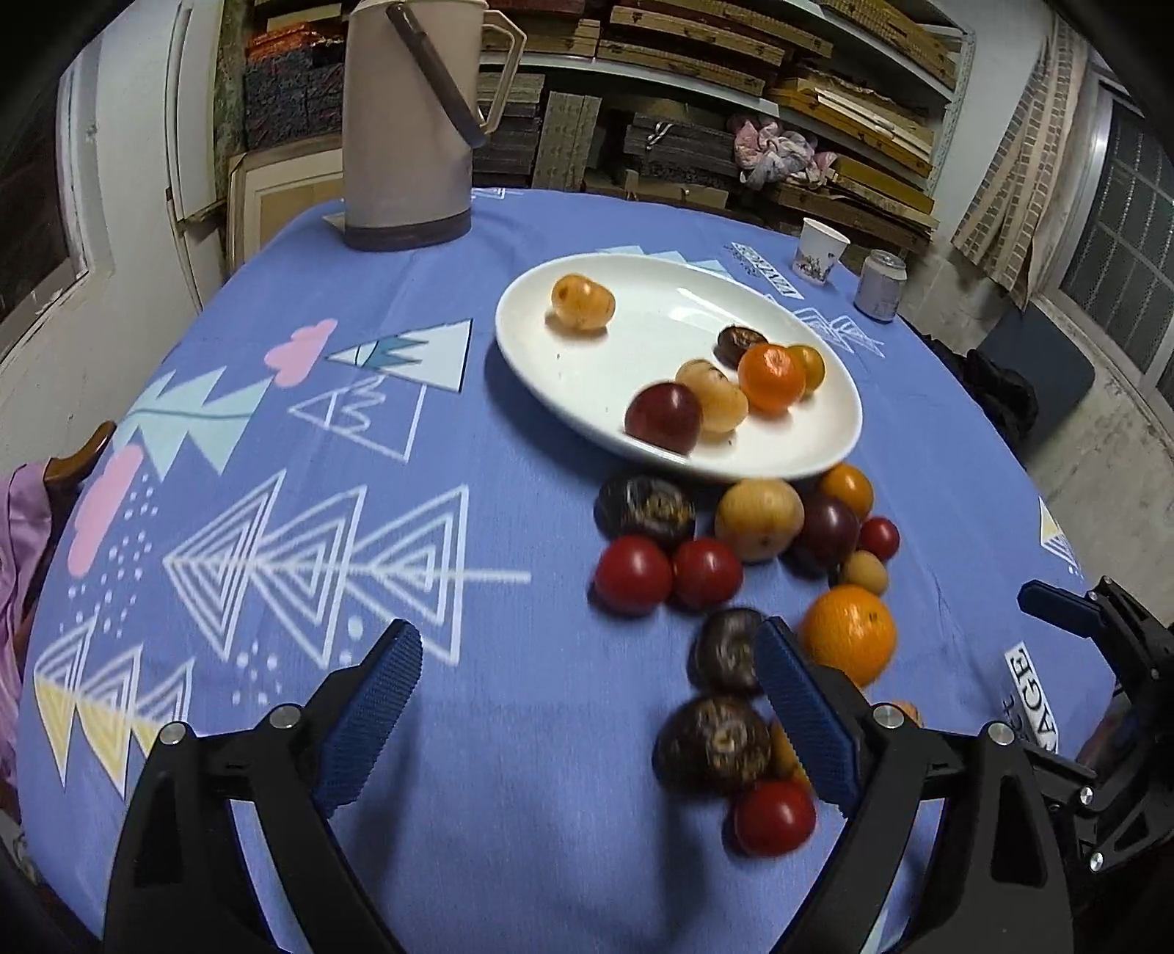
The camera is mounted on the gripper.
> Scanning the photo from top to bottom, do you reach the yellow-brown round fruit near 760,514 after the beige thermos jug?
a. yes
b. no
a. yes
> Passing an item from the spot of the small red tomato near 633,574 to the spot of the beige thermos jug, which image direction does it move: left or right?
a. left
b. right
a. left
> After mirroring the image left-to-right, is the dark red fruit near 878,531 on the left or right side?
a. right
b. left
b. left
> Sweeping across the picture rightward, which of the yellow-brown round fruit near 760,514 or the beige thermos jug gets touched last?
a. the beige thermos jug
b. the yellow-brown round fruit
b. the yellow-brown round fruit
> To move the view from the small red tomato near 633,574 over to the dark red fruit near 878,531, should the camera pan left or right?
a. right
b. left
a. right
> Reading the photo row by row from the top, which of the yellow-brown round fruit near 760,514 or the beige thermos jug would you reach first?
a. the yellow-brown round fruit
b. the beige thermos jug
b. the beige thermos jug
